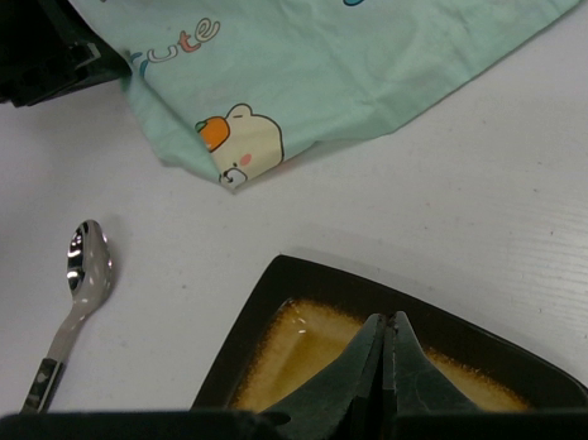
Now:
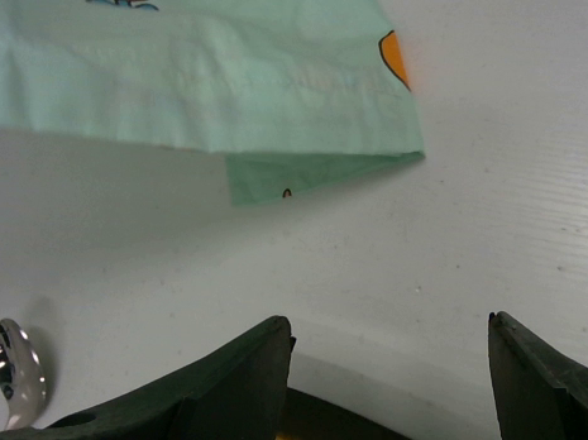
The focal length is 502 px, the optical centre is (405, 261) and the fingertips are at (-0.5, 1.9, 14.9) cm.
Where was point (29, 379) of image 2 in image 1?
[98, 260]
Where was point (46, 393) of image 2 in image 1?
[110, 284]
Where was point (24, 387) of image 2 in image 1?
[93, 269]
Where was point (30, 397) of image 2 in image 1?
[97, 281]
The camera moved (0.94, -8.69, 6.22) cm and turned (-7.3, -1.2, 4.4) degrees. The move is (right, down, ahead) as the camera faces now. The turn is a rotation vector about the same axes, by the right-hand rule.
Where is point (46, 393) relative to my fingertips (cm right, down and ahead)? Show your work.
In image 1: (110, 284)
Lens distortion: small
Corrected for the turn = (110, 284) rotated by (7.3, 1.2, -4.4) degrees = (124, 242)
Disparity in y = 242 - 393 = -151 px
Pixels from centre = 242 - 261 = -19 px
Depth = (focal length * move down - pixels from centre * move ahead) / disparity = (502 * (-8.69) - (-19) * 6.22) / (-151) = (-4362.38 - (-118.18)) / (-151) = -4244.2 / (-151) = 28.1 cm
Right of the camera ≈ -20.5 cm
Down from the camera ≈ 7.5 cm
From the fingertips = (right, down, depth) - fingertips = (-20.5, 7.5, 28.1) - (-0.5, 1.9, 14.9) = (-20.0, 5.6, 13.2) cm
Would the fingertips close on that exact spot? no
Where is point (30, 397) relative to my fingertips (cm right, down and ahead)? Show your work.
In image 1: (97, 281)
Lens distortion: small
Corrected for the turn = (97, 281) rotated by (7.3, 1.2, -4.4) degrees = (111, 240)
Disparity in y = 240 - 397 = -157 px
Pixels from centre = 240 - 261 = -21 px
Depth = (focal length * move down - pixels from centre * move ahead) / disparity = (502 * (-8.69) - (-21) * 6.22) / (-157) = (-4362.38 - (-130.62)) / (-157) = -4231.76 / (-157) = 27.0 cm
Right of the camera ≈ -20.5 cm
Down from the camera ≈ 7.4 cm
From the fingertips = (right, down, depth) - fingertips = (-20.5, 7.4, 27.0) - (-0.5, 1.9, 14.9) = (-20.0, 5.5, 12.1) cm
Would the fingertips close on that exact spot? no
